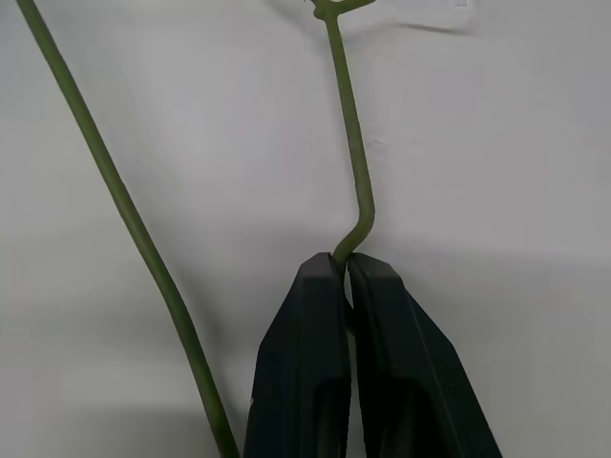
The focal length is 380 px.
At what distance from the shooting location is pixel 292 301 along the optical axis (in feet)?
0.24

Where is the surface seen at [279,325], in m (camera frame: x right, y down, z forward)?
(-0.004, 0.018, 0.070)

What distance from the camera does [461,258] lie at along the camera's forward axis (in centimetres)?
11.0

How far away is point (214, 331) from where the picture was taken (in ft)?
0.32

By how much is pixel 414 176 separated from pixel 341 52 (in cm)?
4.5

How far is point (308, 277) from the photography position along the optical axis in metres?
0.08

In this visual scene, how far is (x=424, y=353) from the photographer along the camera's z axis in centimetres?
6.4

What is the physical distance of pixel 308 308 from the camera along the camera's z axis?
70 millimetres

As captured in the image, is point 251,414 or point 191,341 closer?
point 251,414

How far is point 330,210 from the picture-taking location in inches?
4.27

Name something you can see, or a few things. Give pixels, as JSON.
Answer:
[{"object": "hanger wire", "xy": [355, 161]}]

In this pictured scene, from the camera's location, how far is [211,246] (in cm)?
10.3

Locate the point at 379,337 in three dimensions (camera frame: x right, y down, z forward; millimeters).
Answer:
(14, 19, 66)

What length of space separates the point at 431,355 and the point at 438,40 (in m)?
0.12

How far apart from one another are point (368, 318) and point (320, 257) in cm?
2.2

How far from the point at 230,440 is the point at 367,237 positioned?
61 mm

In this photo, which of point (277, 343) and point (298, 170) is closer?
point (277, 343)
